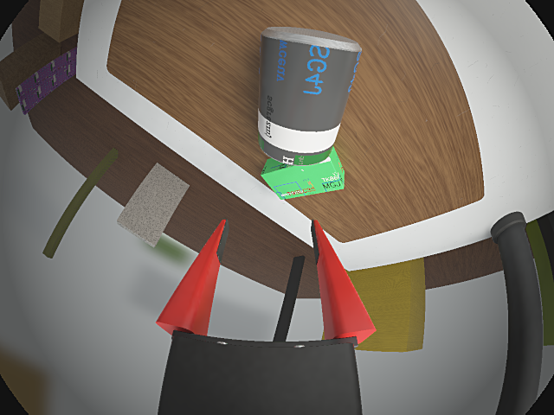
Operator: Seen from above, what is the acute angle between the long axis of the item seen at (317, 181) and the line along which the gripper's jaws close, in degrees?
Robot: 31
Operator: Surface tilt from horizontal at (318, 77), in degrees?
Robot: 17
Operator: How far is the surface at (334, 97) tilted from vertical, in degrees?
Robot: 49
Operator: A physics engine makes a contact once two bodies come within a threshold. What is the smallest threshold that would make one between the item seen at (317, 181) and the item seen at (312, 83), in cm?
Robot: 1.2
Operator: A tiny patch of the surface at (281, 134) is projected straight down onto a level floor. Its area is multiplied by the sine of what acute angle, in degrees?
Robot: 77
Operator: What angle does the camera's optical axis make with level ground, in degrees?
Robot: 34
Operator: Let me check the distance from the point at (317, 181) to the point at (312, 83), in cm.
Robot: 13.8
